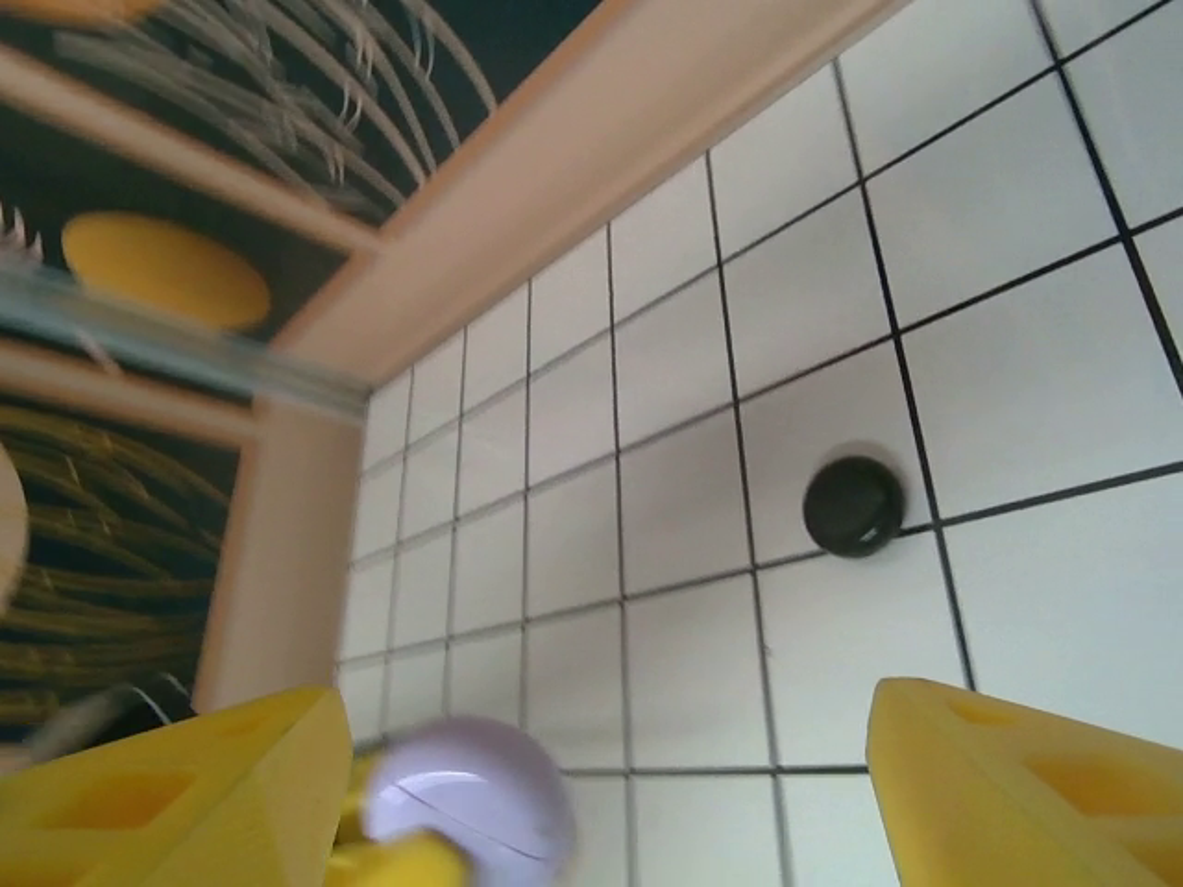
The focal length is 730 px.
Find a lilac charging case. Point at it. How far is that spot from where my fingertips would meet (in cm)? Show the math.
Where the fingertips would meet: at (607, 720), depth ~ 9.3 cm
Lilac charging case: at (470, 780), depth ~ 16.2 cm
Ahead = object depth - fingertip depth = 16.2 - 9.3 = 6.9 cm
Right of the fingertips ~ -2.9 cm
Down from the fingertips ~ 3.9 cm
Straight-line distance = sqrt(ahead**2 + right**2 + down**2) = sqrt(6.9**2 + (-2.9)**2 + 3.9**2) = 8.4 cm
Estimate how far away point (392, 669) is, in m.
0.649
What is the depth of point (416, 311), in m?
0.755
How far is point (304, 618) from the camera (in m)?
0.781
